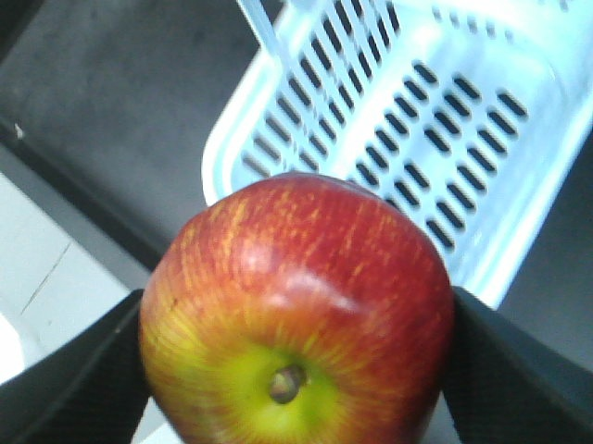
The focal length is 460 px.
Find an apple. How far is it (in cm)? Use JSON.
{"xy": [297, 304], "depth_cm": 8.2}
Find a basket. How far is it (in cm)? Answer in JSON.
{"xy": [449, 105], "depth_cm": 40.4}
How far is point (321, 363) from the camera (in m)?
0.084
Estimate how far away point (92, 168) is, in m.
0.521
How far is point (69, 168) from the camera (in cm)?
52.5
